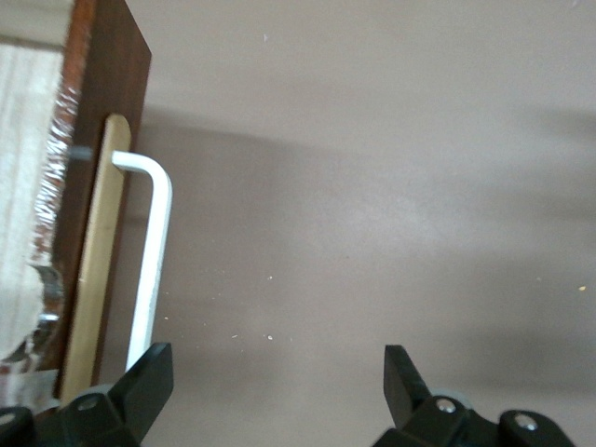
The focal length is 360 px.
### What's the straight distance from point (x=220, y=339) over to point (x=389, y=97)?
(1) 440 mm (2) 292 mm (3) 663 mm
2

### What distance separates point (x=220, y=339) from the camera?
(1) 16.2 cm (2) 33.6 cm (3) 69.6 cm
2

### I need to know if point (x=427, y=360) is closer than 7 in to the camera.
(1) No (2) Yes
1

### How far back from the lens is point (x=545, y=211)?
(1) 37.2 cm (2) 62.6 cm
1

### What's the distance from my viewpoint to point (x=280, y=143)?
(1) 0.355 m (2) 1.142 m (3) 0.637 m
1

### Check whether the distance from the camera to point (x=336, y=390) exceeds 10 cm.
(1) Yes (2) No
1

